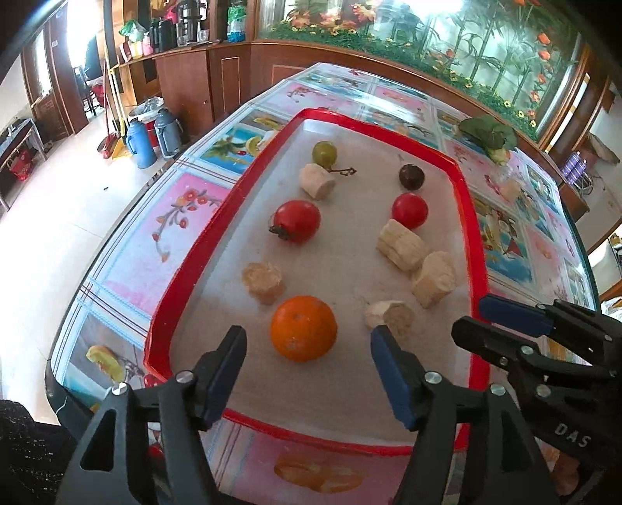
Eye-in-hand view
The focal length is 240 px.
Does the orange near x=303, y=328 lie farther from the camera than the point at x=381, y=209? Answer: no
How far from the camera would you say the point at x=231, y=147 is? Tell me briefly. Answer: Close to 0.218 meters.
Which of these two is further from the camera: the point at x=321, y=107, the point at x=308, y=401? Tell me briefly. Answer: It's the point at x=321, y=107.
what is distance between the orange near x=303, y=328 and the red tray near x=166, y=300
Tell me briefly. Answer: I'd say 0.077 meters.
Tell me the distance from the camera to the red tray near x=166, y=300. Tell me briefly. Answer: I'd estimate 0.115 meters.
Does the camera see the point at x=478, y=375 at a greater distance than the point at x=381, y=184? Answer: no
